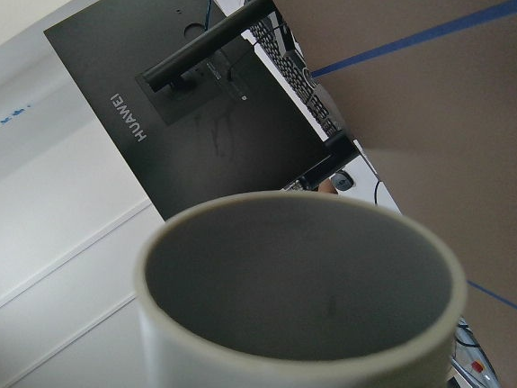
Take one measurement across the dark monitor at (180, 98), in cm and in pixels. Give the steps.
Physical size ≈ 30.7 cm
Opposite edges: (114, 141), (251, 53)
Size in pixels = √((251 - 114)² + (141 - 53)²) = 163 px
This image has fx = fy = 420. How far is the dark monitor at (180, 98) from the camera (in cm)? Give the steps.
Distance = focal length × physical size / size in pixels = 420 × 30.7 / 163 = 79.1 cm
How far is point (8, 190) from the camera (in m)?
2.413
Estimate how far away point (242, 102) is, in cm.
77.5
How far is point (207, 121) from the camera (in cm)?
76.3
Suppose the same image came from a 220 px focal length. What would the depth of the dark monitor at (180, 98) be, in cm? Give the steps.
Distance = focal length × physical size / size in pixels = 220 × 30.7 / 163 = 41.4 cm
